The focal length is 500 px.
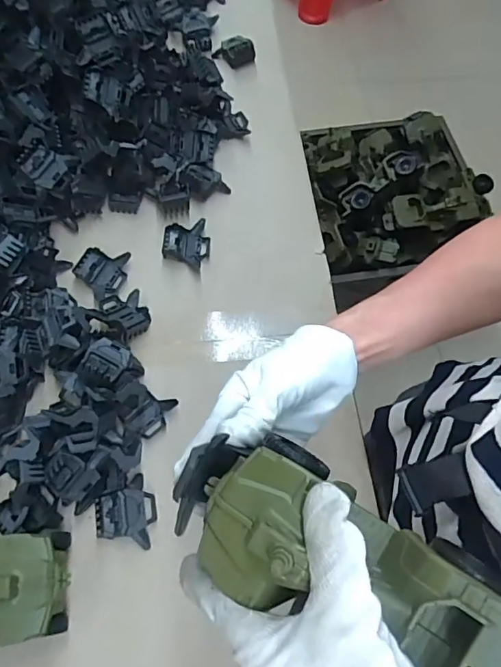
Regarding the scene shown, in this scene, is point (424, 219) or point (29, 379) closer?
point (29, 379)

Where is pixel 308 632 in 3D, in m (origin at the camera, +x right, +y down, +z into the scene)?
(0.027, 0.140, 0.232)

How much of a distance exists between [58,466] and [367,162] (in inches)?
35.87

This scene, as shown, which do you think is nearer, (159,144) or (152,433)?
(152,433)

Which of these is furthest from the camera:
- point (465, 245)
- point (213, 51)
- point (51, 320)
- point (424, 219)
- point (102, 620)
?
point (424, 219)

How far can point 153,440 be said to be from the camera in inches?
19.95

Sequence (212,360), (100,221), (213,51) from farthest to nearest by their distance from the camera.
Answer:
(213,51) → (100,221) → (212,360)

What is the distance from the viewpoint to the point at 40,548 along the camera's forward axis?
0.41 meters

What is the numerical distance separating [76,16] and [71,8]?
1.1 cm

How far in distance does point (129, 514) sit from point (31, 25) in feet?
1.82

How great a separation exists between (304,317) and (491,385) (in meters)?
0.24

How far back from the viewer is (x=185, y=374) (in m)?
0.55

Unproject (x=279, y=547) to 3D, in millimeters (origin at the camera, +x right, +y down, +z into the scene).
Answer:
(15, 107, 249)

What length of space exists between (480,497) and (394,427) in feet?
0.53

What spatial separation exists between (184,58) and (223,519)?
629 mm

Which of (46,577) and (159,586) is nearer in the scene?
(46,577)

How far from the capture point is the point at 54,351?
0.50 meters

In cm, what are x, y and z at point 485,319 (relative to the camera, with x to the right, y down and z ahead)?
(17.7, -1.1, 37.4)

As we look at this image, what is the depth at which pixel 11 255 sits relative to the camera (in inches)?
20.51

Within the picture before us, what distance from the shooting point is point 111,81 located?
62.1 centimetres

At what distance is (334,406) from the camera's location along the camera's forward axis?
361 millimetres

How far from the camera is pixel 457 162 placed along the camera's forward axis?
1.14 m

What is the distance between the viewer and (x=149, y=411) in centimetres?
51.6
